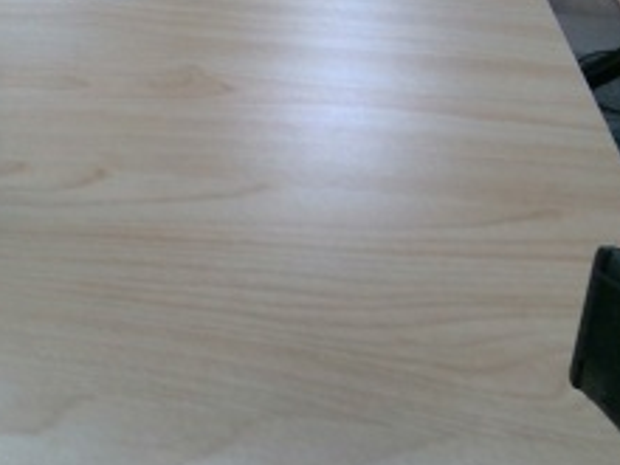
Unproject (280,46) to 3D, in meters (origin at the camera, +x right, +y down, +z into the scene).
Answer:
(-0.016, -0.093, 0.308)

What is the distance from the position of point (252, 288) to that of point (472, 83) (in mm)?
162

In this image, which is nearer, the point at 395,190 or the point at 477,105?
the point at 395,190

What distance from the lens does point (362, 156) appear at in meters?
0.259

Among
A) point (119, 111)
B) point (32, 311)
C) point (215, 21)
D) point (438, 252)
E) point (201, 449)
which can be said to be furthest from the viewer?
point (215, 21)

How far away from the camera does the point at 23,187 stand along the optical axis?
22.6 cm

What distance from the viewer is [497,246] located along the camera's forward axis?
0.771 ft

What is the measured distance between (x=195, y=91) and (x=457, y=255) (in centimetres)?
13.6

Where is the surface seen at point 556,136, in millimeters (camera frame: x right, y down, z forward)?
(105, -42, 283)

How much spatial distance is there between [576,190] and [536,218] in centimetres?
2.7

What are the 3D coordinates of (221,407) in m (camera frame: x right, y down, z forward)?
(-0.027, 0.052, 0.179)

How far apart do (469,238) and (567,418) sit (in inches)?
2.78

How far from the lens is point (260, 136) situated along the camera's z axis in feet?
0.854

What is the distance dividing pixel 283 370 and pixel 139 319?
49 millimetres

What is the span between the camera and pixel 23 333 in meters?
0.185

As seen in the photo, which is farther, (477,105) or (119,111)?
(477,105)

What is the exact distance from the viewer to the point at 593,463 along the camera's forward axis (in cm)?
18.4

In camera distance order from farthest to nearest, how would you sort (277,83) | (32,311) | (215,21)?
(215,21)
(277,83)
(32,311)

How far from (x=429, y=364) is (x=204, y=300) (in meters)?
0.075

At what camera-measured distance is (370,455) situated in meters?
0.176

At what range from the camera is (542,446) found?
0.185 metres

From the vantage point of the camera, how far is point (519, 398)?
0.639ft

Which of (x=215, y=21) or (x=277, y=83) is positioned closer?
(x=277, y=83)
